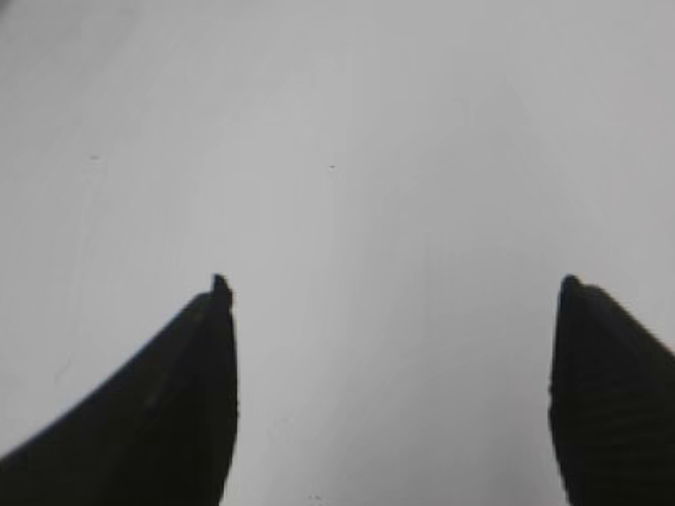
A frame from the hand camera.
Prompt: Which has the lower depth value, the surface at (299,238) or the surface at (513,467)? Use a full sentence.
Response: Of the surface at (299,238) and the surface at (513,467), the camera is closer to the surface at (513,467).

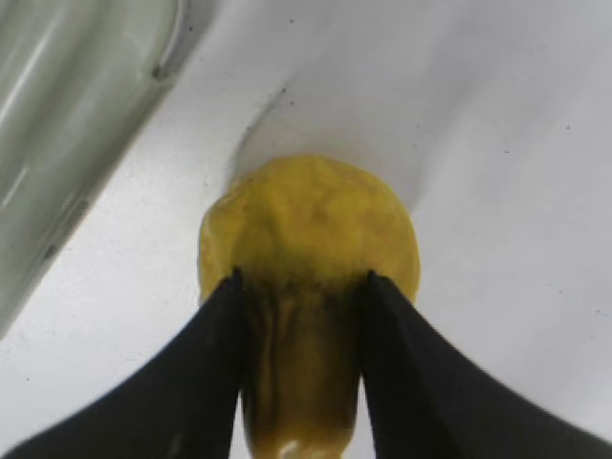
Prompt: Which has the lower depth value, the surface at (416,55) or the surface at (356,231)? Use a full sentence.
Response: Of the surface at (416,55) and the surface at (356,231), the camera is closer to the surface at (356,231).

